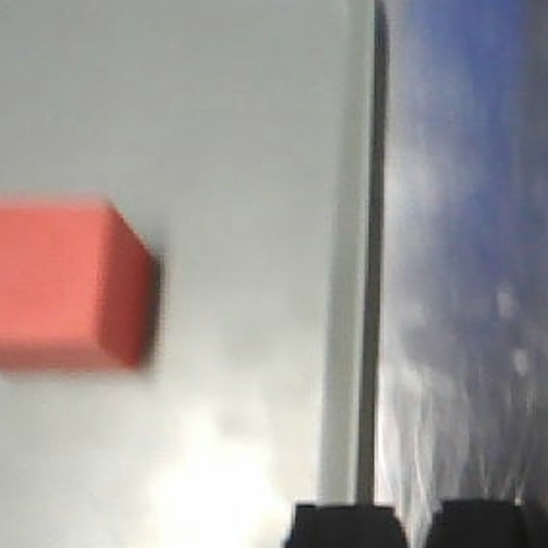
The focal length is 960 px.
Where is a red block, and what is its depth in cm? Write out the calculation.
Position in the image: (51, 278)
Edge pixels: (46, 201), (46, 369)
Size in pixels = 369 - 201 = 168 px
Physical size ≈ 4.0 cm
Depth = focal length * physical size / size in pixels = 960 * 4.0 / 168 = 22.9 cm
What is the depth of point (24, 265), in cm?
22.1
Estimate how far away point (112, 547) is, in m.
0.24
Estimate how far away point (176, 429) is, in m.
0.24
